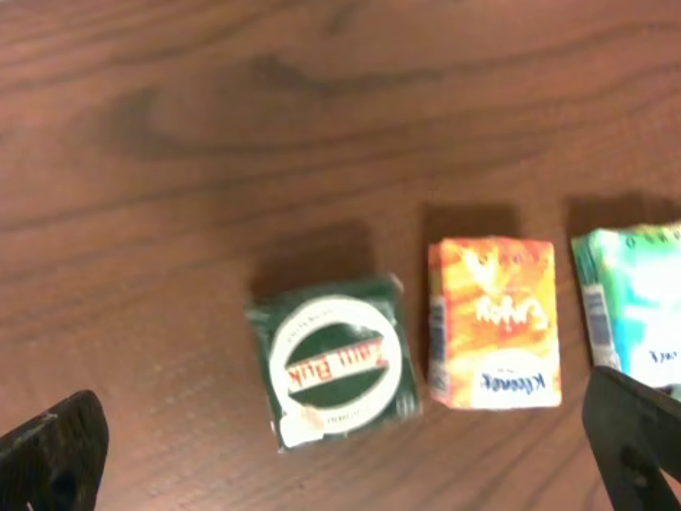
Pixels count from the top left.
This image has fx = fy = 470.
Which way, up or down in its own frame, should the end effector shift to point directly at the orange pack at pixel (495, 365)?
Down

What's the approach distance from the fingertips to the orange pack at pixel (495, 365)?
10.2 cm

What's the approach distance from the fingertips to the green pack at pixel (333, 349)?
9.4 cm

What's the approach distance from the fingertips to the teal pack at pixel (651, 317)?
11.9 cm

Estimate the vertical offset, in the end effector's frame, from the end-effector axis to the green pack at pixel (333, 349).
5.3 cm down

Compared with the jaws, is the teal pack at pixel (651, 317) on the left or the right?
Right

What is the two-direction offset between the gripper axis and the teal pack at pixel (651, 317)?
15.4 cm right, 5.2 cm down

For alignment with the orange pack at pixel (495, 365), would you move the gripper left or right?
Right

